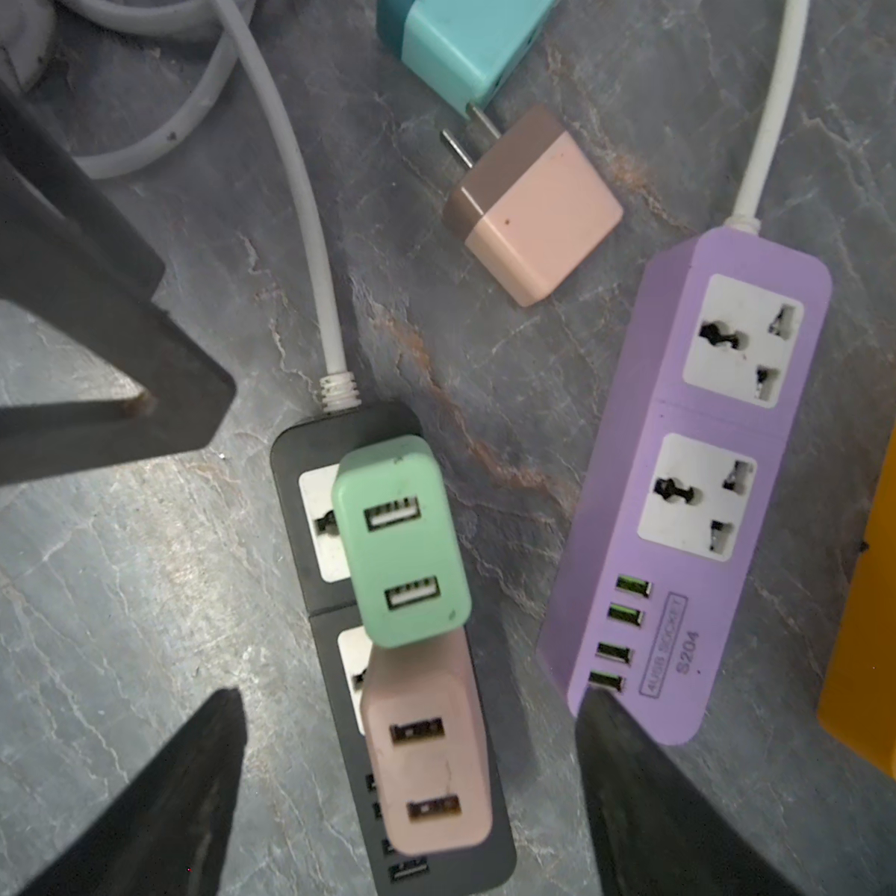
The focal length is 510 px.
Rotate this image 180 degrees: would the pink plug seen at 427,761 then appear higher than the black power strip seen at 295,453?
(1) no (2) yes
2
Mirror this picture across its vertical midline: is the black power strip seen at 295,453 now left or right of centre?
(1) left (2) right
2
